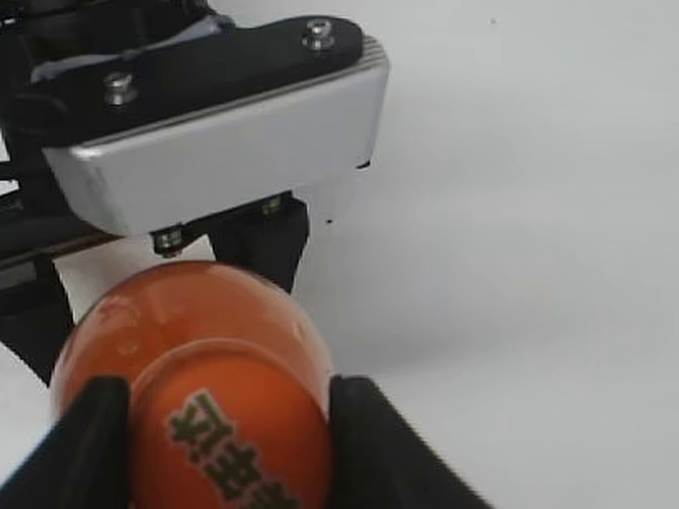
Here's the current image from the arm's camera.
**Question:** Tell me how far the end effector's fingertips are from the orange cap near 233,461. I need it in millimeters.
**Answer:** 11mm

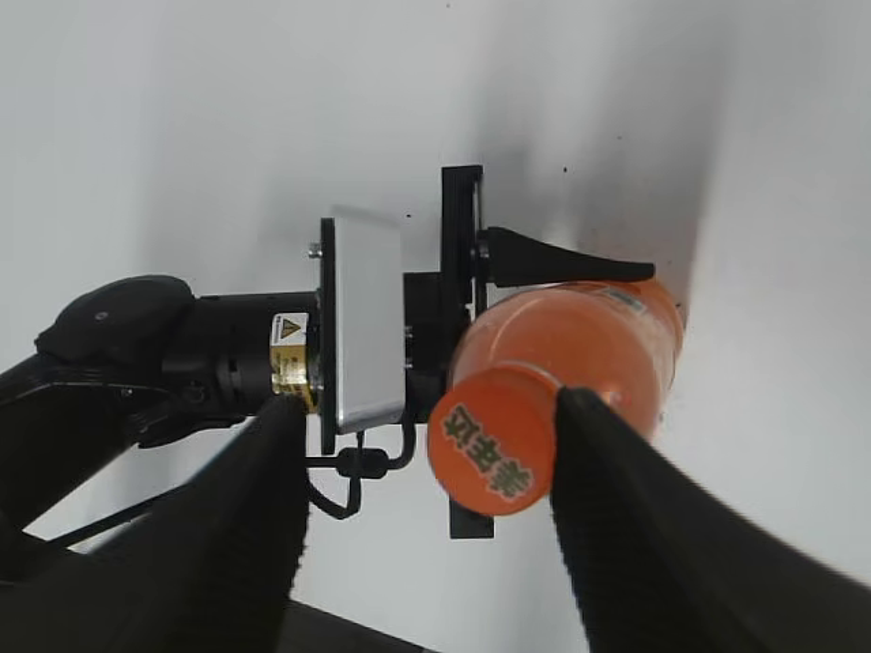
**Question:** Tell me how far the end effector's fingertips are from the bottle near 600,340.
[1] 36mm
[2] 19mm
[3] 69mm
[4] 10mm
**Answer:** 3

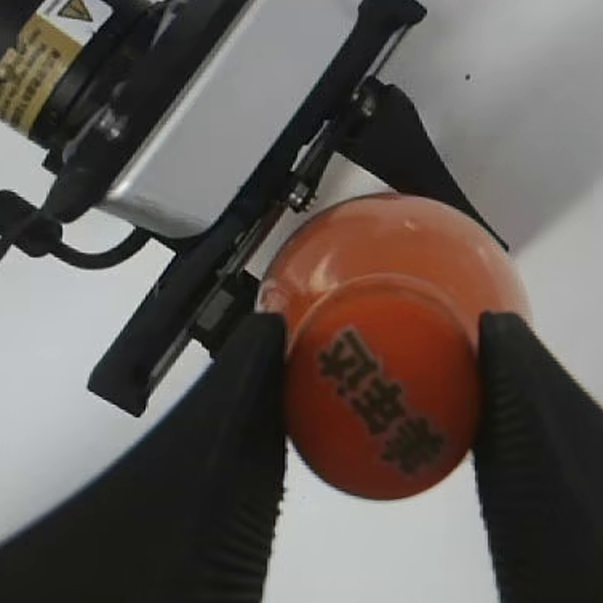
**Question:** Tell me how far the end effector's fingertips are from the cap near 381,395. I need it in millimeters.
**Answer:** 11mm

